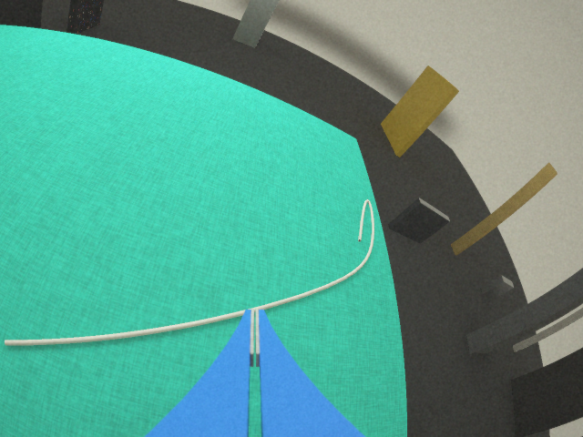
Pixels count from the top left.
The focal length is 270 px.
Question: What's the range from the camera to the surface at 155,96?
Answer: 0.331 meters

Question: Can you tell how far the surface at 40,296 is from the camera?
Answer: 0.131 meters

Question: Checking: how far is the surface at 111,330 from my camera right now?
Answer: 0.153 meters

Question: Next: the surface at 150,224 or the surface at 485,362, which is closer to the camera?
Answer: the surface at 150,224

